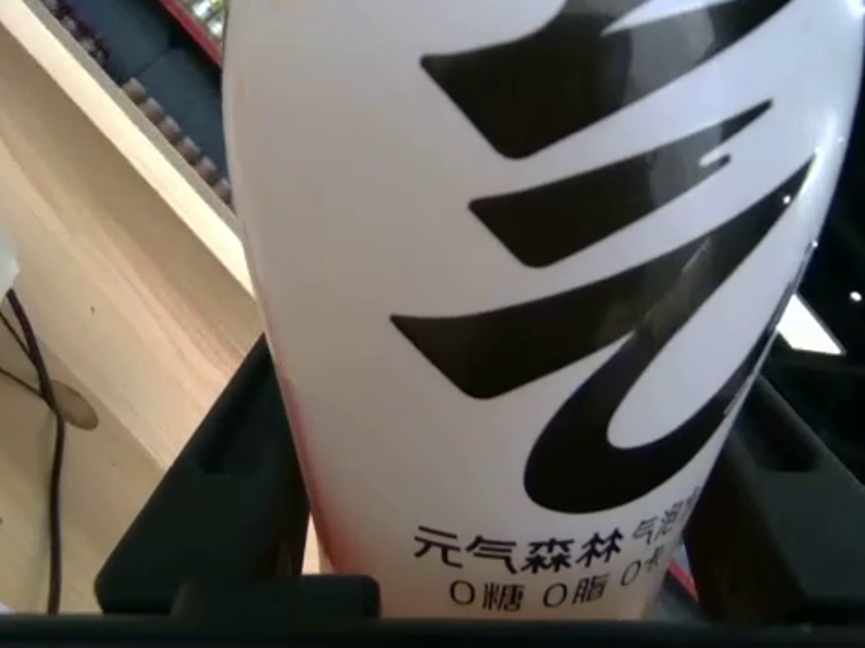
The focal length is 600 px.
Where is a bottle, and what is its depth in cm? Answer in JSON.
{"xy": [536, 159], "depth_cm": 5.0}
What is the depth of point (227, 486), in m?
0.08
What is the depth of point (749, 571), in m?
0.07
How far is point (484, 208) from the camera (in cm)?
5.2
